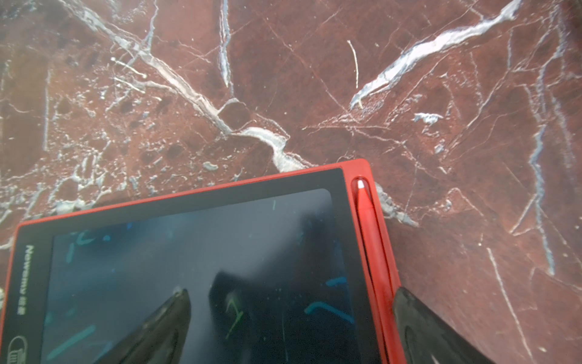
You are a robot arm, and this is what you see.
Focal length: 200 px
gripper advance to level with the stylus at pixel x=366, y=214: 2.7 cm
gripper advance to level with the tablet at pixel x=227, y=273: 1.6 cm
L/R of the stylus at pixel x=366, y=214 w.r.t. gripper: right
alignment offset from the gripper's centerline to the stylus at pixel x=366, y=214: right: 4.1 cm / up: 2.4 cm
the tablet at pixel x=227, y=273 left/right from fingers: left: 3.4 cm
